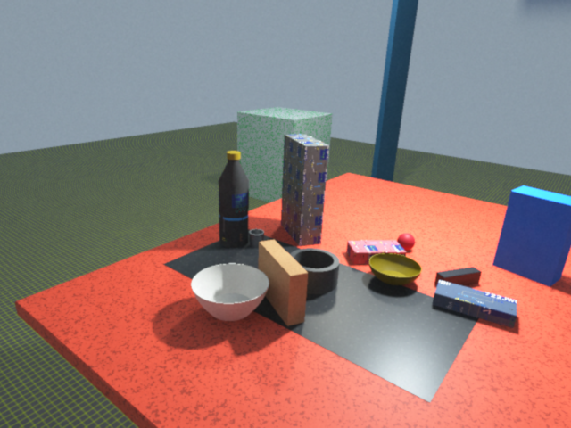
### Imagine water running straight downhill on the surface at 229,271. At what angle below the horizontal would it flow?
68 deg

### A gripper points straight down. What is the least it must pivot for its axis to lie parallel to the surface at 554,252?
0 deg

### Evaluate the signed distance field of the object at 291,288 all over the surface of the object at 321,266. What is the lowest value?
28 mm

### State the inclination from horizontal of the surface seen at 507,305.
0 deg

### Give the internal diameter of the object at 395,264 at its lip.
98 mm

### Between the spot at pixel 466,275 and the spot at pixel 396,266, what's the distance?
130 mm

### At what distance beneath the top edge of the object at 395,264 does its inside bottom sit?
29 mm

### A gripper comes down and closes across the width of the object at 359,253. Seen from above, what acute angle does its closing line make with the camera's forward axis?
7 deg

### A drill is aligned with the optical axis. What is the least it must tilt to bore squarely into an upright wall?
21 deg

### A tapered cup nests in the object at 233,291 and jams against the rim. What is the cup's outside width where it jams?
127 mm

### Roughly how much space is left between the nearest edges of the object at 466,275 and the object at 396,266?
29 mm

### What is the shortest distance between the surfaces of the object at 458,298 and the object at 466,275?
10 mm

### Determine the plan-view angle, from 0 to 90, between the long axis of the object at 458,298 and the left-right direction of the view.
28 deg

